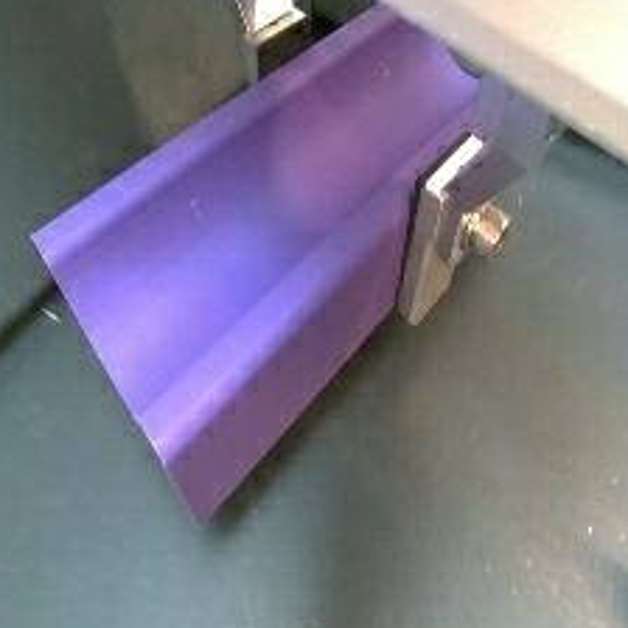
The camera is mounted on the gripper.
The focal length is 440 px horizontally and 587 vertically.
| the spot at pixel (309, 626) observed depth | 11.4 cm. |
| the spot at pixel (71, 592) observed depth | 11.7 cm. |
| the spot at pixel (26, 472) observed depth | 13.2 cm. |
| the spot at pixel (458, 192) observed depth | 11.4 cm. |
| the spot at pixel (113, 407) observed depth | 14.2 cm. |
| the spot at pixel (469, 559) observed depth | 12.1 cm. |
